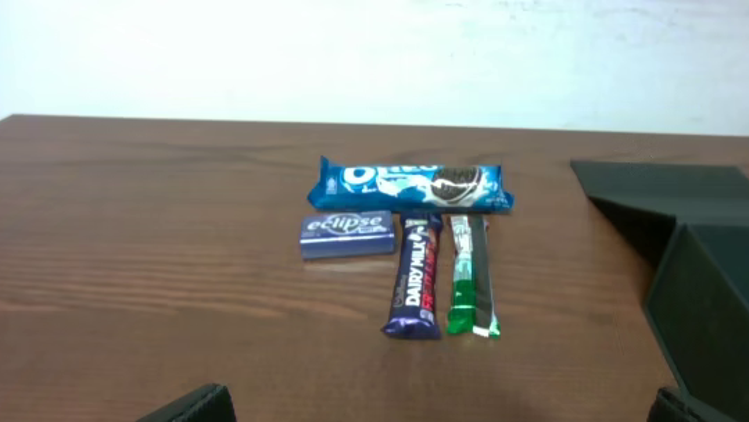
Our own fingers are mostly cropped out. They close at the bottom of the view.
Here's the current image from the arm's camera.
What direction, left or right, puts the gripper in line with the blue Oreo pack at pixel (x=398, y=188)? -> left
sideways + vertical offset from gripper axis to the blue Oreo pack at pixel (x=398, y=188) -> left: 3.6 cm and down: 5.7 cm
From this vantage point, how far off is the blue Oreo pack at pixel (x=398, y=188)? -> around 41.1 cm
